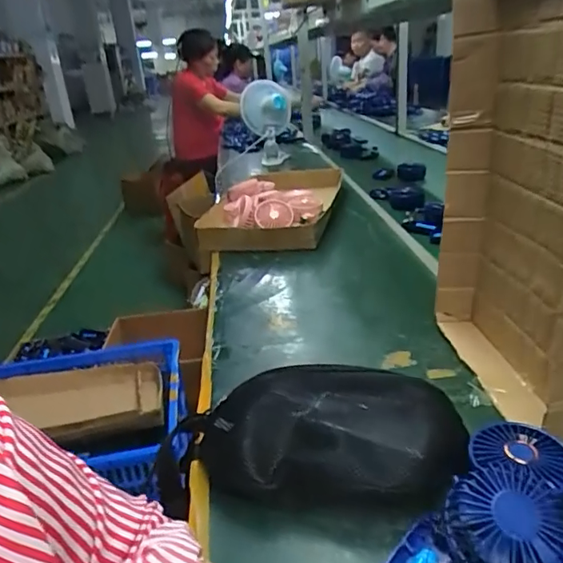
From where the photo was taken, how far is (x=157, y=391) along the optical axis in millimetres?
1328

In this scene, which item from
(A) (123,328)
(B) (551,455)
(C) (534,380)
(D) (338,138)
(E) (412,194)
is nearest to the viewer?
(B) (551,455)

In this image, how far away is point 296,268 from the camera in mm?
990

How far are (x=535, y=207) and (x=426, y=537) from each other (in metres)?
0.355

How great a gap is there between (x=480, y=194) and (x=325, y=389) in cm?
33.2

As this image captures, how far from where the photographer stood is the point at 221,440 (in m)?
0.551

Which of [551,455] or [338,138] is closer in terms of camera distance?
[551,455]

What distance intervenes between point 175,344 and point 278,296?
0.590 meters

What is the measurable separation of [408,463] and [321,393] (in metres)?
0.113

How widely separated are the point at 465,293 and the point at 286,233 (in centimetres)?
43.2

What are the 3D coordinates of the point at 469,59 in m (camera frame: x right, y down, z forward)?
(0.238, -0.280, 0.646)

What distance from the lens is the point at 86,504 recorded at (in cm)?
32.2

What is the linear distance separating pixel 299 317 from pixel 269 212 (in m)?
0.367

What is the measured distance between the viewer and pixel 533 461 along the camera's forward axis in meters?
0.453

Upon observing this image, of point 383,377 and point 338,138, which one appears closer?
point 383,377

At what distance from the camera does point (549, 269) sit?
1.776ft

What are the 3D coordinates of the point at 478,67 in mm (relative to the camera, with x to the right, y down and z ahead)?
(253, -275, 656)

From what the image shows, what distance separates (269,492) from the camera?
497mm

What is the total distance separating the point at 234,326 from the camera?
0.782 m

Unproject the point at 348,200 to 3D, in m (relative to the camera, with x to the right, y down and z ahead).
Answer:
(0.163, -0.198, 1.246)

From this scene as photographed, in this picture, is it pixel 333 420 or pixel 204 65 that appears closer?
pixel 333 420

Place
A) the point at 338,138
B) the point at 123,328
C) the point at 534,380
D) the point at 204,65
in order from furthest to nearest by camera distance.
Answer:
the point at 204,65 → the point at 338,138 → the point at 123,328 → the point at 534,380

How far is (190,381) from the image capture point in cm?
138.5
